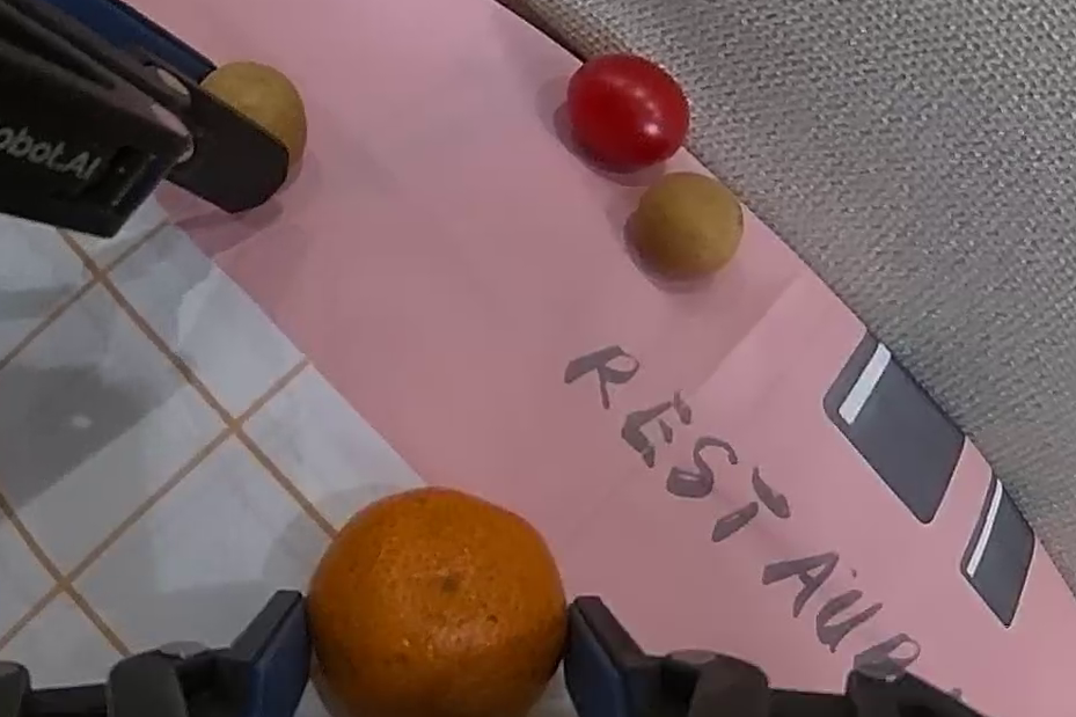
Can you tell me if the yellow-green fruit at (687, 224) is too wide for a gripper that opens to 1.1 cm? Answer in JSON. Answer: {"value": true}
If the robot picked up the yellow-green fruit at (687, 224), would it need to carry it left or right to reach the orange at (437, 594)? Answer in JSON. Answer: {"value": "left"}
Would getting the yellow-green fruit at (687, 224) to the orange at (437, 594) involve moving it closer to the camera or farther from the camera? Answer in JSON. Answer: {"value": "closer"}
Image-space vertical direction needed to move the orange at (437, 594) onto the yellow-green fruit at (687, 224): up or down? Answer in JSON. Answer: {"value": "up"}
